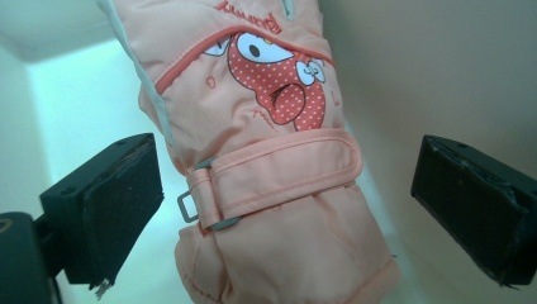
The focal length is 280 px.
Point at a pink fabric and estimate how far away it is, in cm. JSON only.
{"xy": [233, 61], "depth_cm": 10.1}
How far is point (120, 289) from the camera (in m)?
0.166
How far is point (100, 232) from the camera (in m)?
0.063
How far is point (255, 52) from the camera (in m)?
0.102
